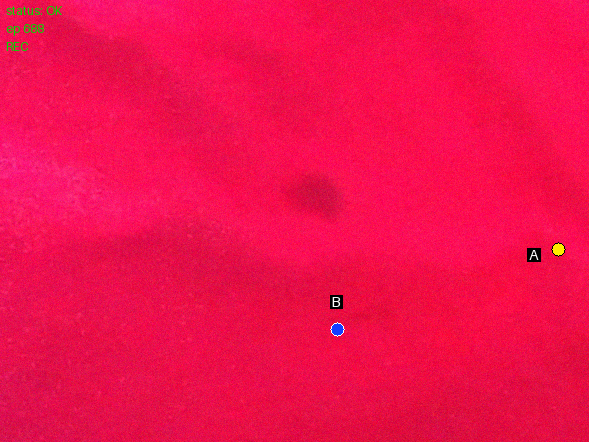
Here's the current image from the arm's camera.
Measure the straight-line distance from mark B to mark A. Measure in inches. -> Roughly 3.1 inches.
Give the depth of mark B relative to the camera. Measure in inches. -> Roughly 8.6 inches.
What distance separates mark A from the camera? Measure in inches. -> Roughly 9.5 inches.
